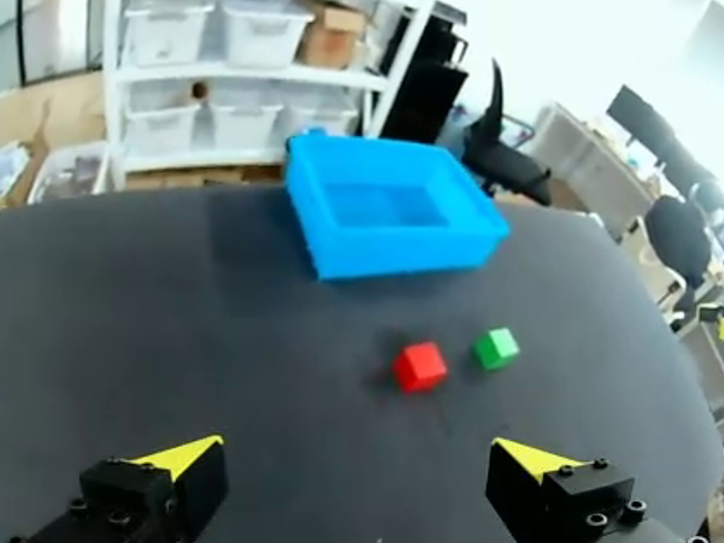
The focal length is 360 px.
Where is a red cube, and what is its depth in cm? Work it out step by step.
Pixel: (419, 366)
Edges: (397, 378), (440, 357)
Apparent size = √((440 - 397)² + (378 - 357)²) = 48 px
True size ≈ 4.2 cm
Distance = focal length · true size / apparent size = 360 · 4.2 / 48 = 31.5 cm
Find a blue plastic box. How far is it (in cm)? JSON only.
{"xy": [385, 207], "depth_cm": 45.6}
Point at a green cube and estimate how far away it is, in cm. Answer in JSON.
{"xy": [497, 349], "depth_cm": 34.1}
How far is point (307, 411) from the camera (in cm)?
27.5
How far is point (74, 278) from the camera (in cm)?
26.2
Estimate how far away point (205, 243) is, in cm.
33.8
